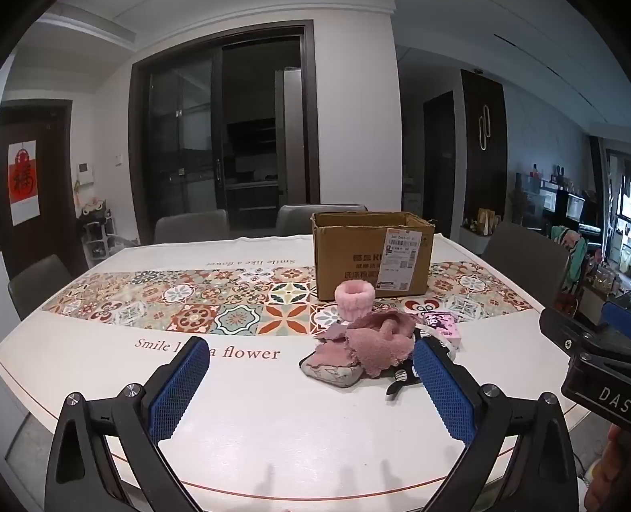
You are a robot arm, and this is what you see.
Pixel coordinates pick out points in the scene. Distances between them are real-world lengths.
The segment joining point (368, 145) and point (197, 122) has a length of 1.3 meters.
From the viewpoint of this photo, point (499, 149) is 2.1 meters away.
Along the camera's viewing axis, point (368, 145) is 1.5 meters out.
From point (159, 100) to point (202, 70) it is 0.4 meters.
